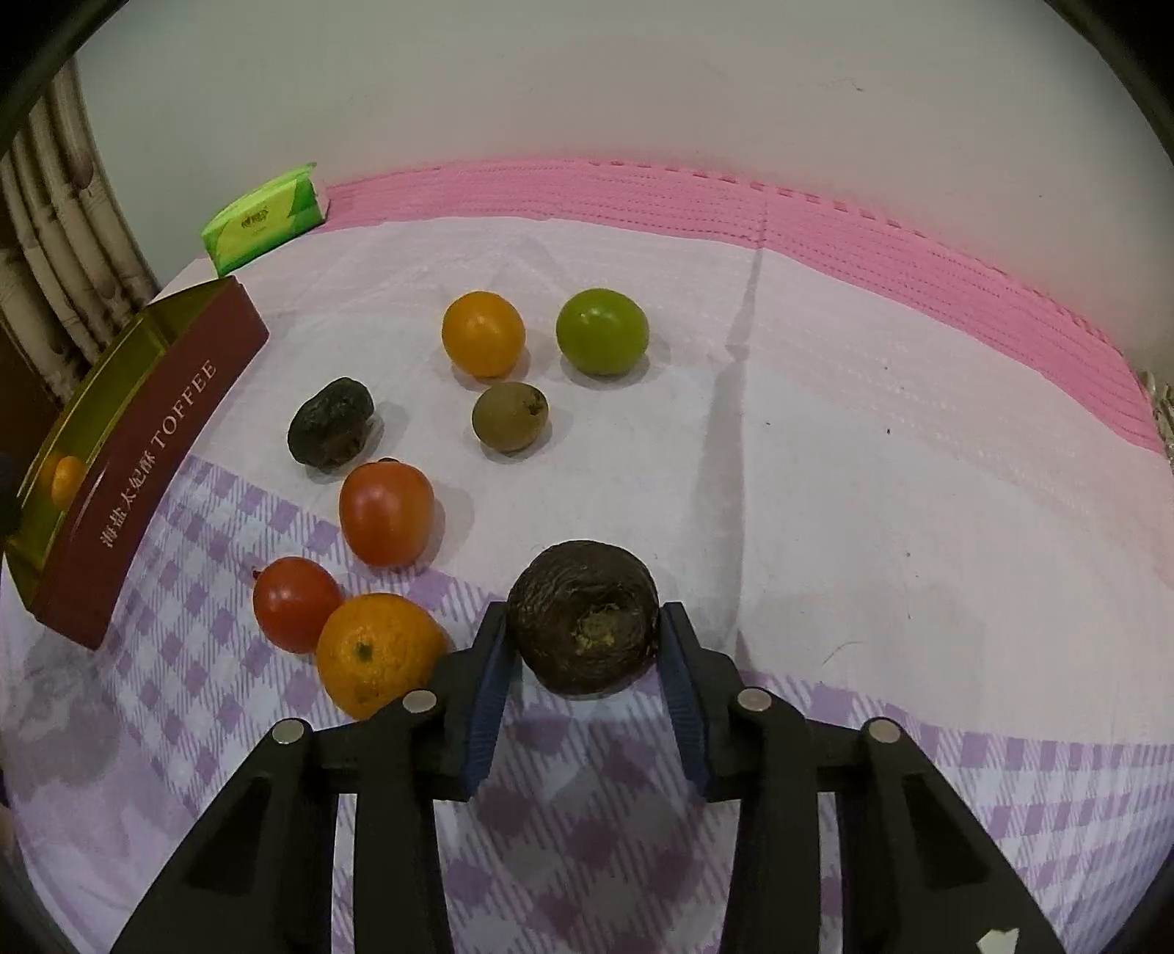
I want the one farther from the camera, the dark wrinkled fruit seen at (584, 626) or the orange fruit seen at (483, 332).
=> The orange fruit
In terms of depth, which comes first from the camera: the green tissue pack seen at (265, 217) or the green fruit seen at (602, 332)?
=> The green fruit
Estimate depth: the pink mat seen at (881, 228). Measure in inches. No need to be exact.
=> 11 inches
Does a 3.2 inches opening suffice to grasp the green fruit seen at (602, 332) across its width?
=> Yes
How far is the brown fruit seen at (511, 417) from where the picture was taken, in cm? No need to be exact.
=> 15 centimeters
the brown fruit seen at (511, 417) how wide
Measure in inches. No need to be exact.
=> 1 inch
